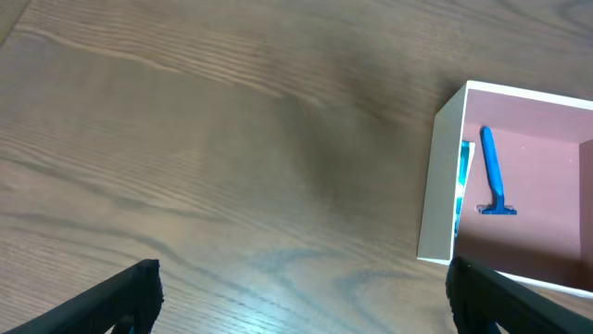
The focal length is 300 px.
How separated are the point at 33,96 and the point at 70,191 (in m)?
0.16

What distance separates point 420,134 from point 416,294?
0.660 feet

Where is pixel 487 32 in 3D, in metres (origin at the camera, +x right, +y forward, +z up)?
(0.277, 0.436, 0.197)

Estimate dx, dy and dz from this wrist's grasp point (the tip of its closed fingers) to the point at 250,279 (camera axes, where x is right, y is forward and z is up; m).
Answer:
(-0.057, 0.266, -0.101)

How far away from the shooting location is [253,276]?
1.188 ft

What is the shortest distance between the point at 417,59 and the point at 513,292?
42.2 centimetres

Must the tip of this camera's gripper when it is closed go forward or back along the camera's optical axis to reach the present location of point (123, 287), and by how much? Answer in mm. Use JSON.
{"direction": "back", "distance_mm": 20}

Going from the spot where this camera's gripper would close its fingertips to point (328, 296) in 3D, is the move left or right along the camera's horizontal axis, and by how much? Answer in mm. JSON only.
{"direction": "right", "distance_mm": 36}

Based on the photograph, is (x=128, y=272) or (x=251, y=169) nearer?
(x=128, y=272)

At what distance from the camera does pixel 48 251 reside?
0.38 meters

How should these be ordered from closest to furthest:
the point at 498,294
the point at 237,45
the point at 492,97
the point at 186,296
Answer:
the point at 498,294 → the point at 492,97 → the point at 186,296 → the point at 237,45

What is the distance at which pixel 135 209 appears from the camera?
0.39m

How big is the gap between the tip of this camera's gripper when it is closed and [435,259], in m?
0.26

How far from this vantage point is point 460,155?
1.226ft

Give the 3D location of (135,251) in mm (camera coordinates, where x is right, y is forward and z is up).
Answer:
(-204, 374, -105)

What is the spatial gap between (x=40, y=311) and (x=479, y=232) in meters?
0.54

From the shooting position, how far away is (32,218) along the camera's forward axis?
389 mm

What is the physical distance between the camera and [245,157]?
15.76 inches

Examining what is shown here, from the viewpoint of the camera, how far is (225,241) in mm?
374

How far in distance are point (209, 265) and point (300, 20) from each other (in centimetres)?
36.9

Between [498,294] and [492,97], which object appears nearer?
[498,294]

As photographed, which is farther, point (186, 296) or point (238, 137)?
point (238, 137)

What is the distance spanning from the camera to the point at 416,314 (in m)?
0.35

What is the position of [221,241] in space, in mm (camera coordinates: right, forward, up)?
(-95, 374, -92)

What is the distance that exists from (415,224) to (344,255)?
0.316 ft

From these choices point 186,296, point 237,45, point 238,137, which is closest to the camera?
point 186,296

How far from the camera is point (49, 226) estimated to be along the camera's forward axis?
0.39m
